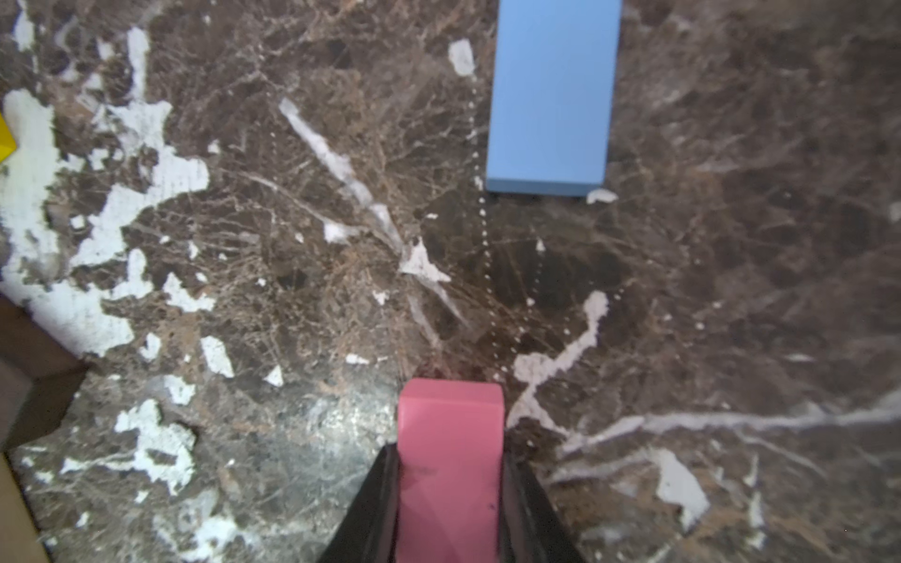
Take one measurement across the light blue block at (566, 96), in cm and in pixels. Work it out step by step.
Actual size ≈ 2.9 cm
Endpoints: (492, 91), (612, 100)
Size in pixels = √((612 - 492)² + (100 - 91)²) = 120 px
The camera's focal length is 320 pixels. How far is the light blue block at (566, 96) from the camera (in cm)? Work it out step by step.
Distance = focal length × actual size / size in pixels = 320 × 2.9 / 120 = 7.7 cm
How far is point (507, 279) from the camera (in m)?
0.10
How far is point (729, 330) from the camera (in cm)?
8.9
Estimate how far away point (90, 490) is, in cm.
11.8
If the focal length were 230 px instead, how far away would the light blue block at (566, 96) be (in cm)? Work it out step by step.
Distance = focal length × actual size / size in pixels = 230 × 2.9 / 120 = 5.6 cm
